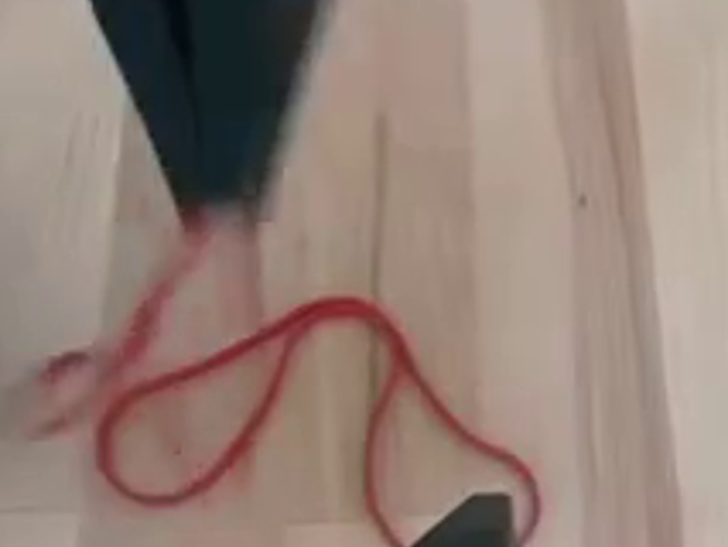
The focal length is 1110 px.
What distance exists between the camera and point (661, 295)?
0.917ft

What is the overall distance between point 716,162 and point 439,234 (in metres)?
0.079

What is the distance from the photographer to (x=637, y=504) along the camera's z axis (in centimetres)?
25.5

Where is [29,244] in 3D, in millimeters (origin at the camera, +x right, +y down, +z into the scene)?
(-84, -7, 299)

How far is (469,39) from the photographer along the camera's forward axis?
0.319 m

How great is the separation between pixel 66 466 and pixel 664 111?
181mm

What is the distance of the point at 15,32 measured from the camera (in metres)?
0.330

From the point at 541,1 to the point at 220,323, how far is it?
0.434ft

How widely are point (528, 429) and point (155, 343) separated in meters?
0.094

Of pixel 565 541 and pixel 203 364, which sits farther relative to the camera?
pixel 203 364

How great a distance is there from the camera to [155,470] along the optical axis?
0.269 meters

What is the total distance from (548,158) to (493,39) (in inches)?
1.66

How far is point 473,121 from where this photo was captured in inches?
12.08

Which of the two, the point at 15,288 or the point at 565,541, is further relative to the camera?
the point at 15,288

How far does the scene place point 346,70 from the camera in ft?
1.040

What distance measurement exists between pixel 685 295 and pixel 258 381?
0.110m

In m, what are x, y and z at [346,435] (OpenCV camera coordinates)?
(-0.003, 0.039, 0.269)

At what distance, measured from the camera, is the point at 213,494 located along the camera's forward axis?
265mm

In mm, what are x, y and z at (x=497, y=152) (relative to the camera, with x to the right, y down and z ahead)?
(37, -33, 302)

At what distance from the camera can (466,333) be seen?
0.279 m
